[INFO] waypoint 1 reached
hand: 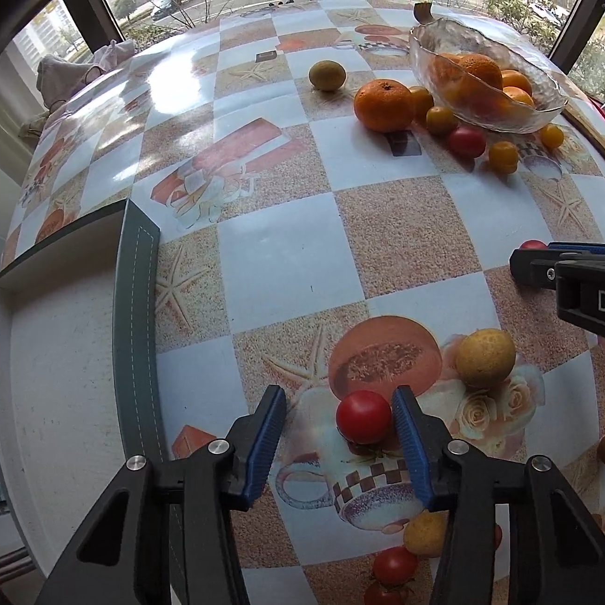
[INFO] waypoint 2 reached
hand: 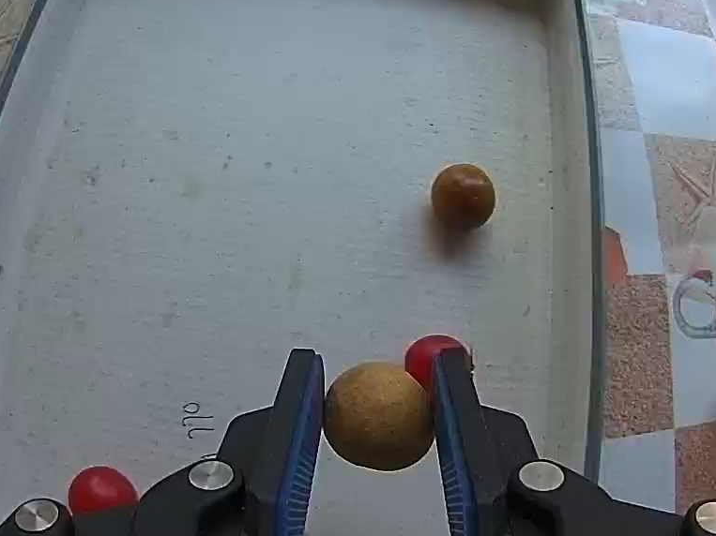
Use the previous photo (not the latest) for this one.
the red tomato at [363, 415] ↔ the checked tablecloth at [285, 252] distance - 8.6 cm
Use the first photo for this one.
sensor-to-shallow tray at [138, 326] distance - 11.5 cm
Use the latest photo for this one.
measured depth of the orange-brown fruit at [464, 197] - 19.1 cm
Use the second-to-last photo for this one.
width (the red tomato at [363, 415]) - 2.3 cm
